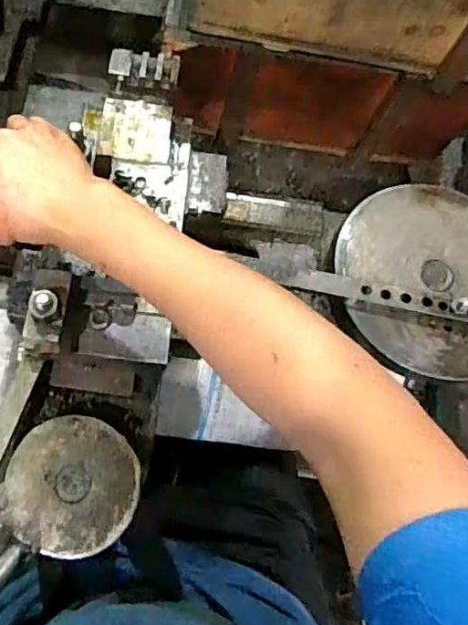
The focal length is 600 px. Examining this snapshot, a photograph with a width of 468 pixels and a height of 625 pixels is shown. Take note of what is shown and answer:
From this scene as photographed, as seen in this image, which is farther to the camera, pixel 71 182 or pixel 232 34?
pixel 232 34

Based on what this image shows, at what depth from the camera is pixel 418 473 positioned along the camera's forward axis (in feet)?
0.949

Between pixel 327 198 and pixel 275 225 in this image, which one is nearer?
pixel 275 225

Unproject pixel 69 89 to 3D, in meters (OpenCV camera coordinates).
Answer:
(-0.322, -0.437, 1.099)

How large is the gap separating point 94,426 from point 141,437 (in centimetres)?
4.7

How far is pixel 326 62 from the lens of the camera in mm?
623

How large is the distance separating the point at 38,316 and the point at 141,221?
0.105 meters

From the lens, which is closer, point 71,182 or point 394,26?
point 71,182

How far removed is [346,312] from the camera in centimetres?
56.6

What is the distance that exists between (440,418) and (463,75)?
0.358 meters

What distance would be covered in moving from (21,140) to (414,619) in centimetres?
34.1

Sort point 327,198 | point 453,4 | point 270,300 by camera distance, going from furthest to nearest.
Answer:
point 327,198 → point 453,4 → point 270,300

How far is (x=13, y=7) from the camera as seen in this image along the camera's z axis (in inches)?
25.71

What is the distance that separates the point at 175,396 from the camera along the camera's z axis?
634 mm

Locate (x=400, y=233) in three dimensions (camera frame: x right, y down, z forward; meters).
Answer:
(0.153, -0.078, 0.592)

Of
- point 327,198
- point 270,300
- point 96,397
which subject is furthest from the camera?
point 327,198

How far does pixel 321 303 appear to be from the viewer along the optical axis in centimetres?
59.2

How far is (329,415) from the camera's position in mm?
307

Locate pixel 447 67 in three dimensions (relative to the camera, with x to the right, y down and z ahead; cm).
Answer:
(20.5, -24.5, 61.0)

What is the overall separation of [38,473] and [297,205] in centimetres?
35.5

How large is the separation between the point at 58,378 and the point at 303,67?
410 mm

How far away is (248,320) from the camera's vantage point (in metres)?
0.333

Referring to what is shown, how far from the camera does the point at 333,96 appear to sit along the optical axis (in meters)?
0.665
